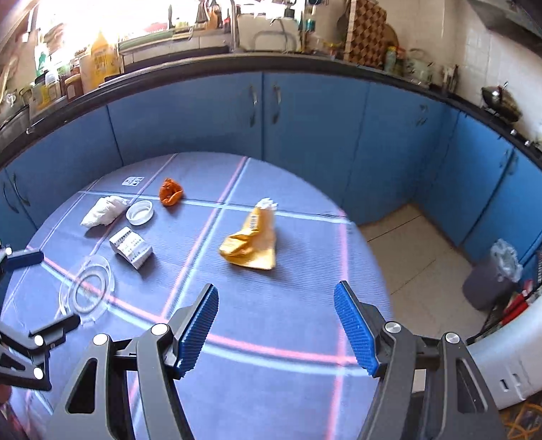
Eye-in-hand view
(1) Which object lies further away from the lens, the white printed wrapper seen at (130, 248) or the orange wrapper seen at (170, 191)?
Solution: The orange wrapper is deeper.
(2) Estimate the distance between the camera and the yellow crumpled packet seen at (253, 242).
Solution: It's 0.221 m away.
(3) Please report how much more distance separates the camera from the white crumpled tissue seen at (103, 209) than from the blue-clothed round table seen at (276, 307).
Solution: That's about 0.058 m.
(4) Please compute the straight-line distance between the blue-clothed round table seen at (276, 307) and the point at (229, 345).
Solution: 0.053 m
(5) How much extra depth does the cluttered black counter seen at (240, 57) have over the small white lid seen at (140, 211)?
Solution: About 0.132 m.
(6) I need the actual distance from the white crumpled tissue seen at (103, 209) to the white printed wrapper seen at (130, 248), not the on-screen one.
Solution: They're about 0.095 m apart.
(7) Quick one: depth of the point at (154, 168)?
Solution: The depth is 0.365 m.
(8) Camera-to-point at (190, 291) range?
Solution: 0.191 m or so.
